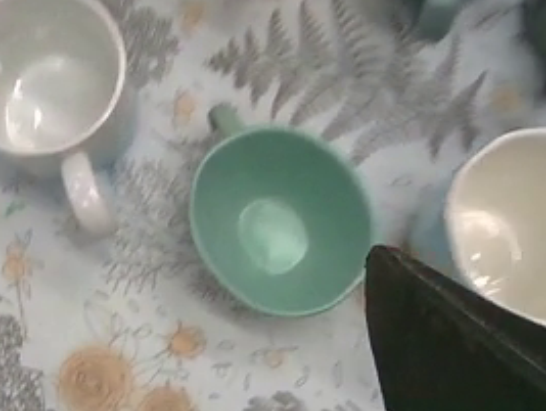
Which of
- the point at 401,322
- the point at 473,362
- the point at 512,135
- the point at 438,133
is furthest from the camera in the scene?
the point at 438,133

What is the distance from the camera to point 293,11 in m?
0.475

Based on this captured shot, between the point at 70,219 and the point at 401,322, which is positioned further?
the point at 70,219

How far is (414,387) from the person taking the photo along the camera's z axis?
0.128m

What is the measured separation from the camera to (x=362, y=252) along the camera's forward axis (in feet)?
1.314

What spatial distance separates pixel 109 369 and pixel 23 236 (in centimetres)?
8.9

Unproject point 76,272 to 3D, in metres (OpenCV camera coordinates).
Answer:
(-0.110, 0.038, 0.441)

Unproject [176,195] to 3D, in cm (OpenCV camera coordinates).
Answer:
(-5.5, -0.6, 45.3)

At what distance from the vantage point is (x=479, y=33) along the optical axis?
480 mm

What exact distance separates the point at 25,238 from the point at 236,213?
0.393 feet

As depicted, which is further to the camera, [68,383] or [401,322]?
[68,383]

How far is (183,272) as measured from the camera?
1.462 ft

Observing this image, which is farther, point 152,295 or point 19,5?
point 152,295

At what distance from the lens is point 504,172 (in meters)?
0.368

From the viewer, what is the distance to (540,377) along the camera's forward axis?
9.3 cm

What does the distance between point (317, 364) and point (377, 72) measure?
0.550 feet

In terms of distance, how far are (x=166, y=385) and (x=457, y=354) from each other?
0.342 metres

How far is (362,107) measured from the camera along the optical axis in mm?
468

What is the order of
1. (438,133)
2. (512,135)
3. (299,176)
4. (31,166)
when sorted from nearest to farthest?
(512,135)
(31,166)
(299,176)
(438,133)

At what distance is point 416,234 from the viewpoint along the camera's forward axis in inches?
17.07

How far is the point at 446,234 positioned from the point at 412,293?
22.3 centimetres

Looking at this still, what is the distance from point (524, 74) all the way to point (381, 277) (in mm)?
365

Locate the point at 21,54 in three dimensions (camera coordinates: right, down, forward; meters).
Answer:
(-0.138, -0.083, 0.425)
